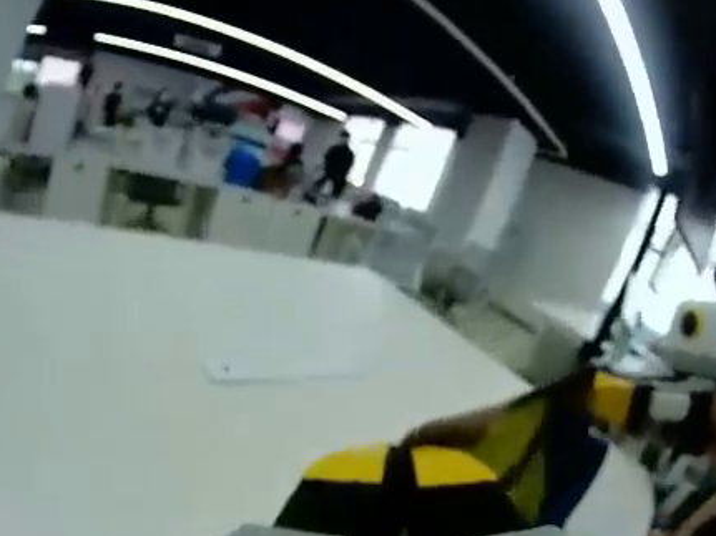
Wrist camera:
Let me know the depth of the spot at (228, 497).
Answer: 10.9 inches
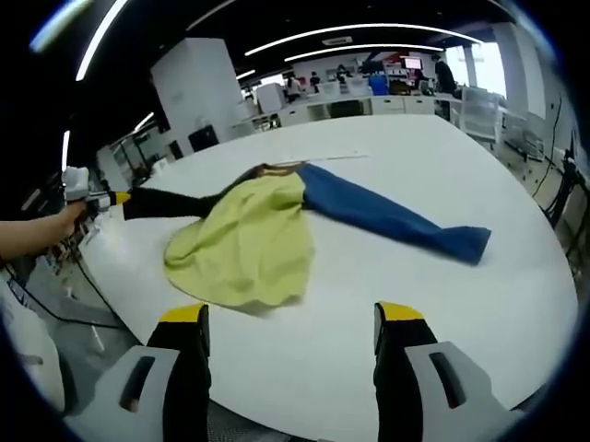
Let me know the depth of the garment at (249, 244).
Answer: 11.7 inches
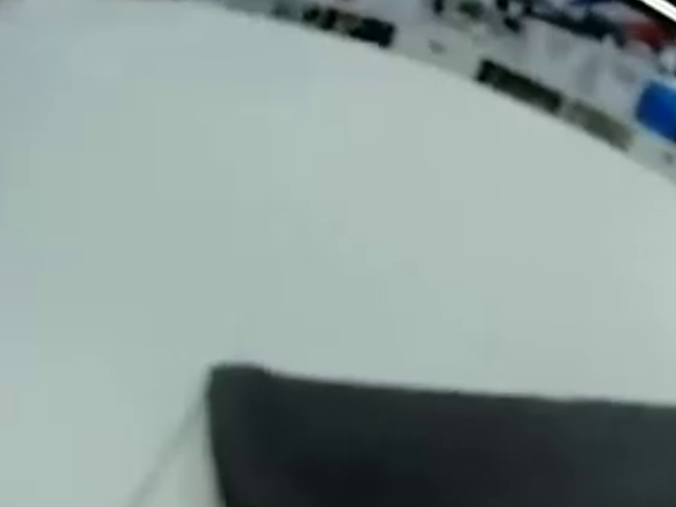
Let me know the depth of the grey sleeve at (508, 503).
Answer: 5.9 inches
